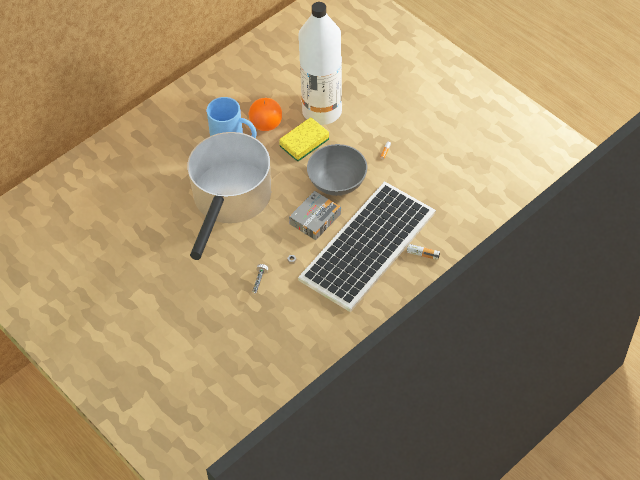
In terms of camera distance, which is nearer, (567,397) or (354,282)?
(354,282)

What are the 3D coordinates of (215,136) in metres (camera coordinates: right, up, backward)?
(-0.218, 0.216, -2.647)

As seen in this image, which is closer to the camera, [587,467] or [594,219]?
[594,219]

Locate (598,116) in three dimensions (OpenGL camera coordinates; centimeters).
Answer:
(80.7, 35.8, -367.4)

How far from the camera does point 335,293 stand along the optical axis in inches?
98.51

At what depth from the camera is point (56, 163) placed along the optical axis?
273.3 centimetres

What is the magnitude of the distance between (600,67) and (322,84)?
140.0 cm

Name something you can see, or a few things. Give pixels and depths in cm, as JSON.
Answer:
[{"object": "pot", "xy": [228, 181], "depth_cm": 268.9}, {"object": "battery", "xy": [423, 251], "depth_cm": 255.6}]

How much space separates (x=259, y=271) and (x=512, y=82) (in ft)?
4.917

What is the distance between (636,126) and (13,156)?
1.309 metres

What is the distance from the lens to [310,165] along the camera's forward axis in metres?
2.665

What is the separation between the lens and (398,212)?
2615mm

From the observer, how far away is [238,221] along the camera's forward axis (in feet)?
8.618

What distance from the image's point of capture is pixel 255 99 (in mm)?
2828

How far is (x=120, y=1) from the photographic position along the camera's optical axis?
264.7 centimetres

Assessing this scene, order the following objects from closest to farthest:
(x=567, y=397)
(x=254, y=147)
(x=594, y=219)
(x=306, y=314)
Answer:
(x=594, y=219)
(x=306, y=314)
(x=254, y=147)
(x=567, y=397)

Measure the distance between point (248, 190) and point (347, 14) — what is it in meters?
0.636

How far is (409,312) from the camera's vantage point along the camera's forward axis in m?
1.968
